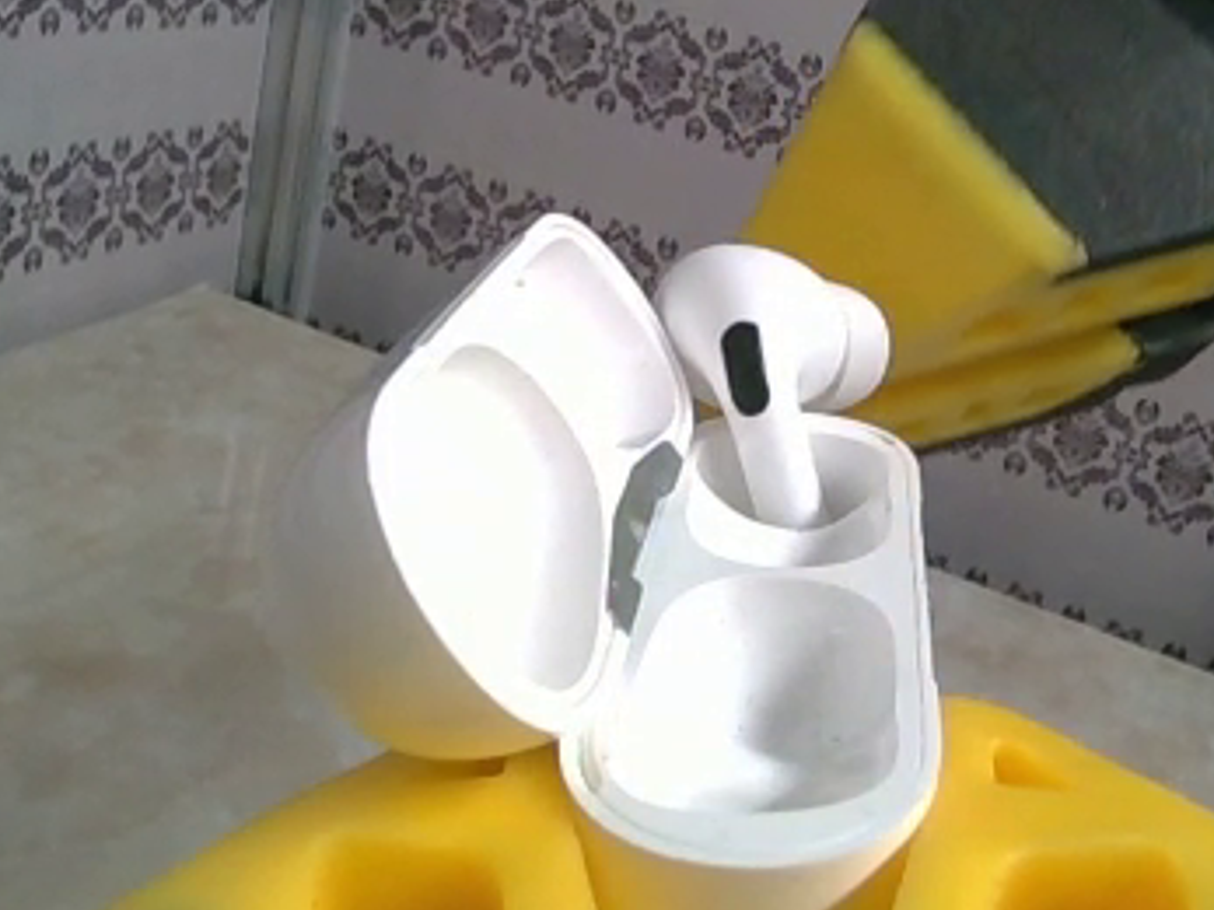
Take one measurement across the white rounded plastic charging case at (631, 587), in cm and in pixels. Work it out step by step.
True size ≈ 3.7 cm
Opposite edges: (359, 400), (933, 794)
Size in pixels = √((933 − 359)² + (794 − 400)²) = 696 px
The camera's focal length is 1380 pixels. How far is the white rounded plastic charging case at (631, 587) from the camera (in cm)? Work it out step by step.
Depth = focal length × true size / size in pixels = 1380 × 3.7 / 696 = 7.3 cm
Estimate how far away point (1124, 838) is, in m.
0.072
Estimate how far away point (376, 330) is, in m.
0.932
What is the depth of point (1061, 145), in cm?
14.6
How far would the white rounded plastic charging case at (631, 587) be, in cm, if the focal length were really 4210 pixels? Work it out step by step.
Depth = focal length × true size / size in pixels = 4210 × 3.7 / 696 = 22.4 cm
